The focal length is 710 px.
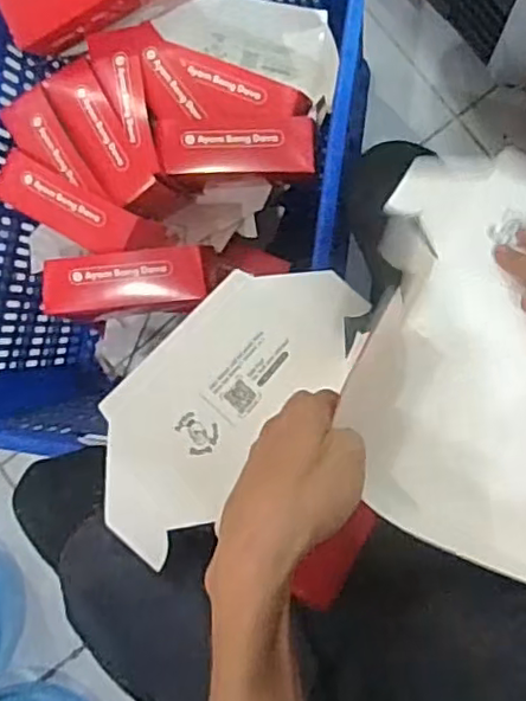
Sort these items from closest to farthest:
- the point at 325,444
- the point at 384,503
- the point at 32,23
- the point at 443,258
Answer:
the point at 325,444 < the point at 384,503 < the point at 443,258 < the point at 32,23

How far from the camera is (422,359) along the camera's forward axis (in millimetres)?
483

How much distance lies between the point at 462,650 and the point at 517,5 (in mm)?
704

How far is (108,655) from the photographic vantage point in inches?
23.04

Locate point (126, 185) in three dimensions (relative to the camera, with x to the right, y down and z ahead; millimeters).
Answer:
(-147, -180, 763)

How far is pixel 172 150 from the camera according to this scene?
74.9 cm

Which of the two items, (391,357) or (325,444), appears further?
(391,357)

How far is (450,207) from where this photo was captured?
0.530 meters

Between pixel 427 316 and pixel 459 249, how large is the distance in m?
0.063

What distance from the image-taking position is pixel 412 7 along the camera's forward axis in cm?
104.2

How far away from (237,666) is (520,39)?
31.25 inches

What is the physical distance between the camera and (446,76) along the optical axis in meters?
1.053

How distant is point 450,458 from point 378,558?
0.252ft

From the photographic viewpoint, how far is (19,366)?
964 millimetres

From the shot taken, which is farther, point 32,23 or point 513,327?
point 32,23

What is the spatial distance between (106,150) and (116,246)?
0.343 feet

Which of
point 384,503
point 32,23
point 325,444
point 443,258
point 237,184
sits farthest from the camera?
point 237,184

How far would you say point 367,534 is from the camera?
18.25 inches

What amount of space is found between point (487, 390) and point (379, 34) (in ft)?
2.592

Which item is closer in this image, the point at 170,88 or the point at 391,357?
the point at 391,357

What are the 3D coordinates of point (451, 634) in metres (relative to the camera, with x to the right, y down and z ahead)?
(0.105, 0.155, 0.402)

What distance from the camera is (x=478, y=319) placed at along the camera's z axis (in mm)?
484

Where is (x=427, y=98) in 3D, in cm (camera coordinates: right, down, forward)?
(25.9, -39.6, 106.4)
